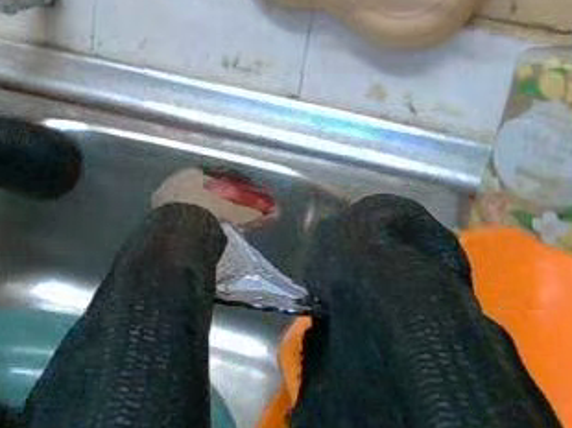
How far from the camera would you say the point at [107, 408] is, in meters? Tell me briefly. The depth is 0.062 m.
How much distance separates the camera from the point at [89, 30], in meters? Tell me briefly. The camera is 0.625 m from the point at [89, 30].
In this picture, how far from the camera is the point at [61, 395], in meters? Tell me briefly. Its depth is about 0.065 m.
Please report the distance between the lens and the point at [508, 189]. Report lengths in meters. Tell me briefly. Somewhere near 0.461 m.
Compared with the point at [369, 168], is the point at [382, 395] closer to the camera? yes
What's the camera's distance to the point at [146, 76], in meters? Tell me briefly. Around 0.611 m.
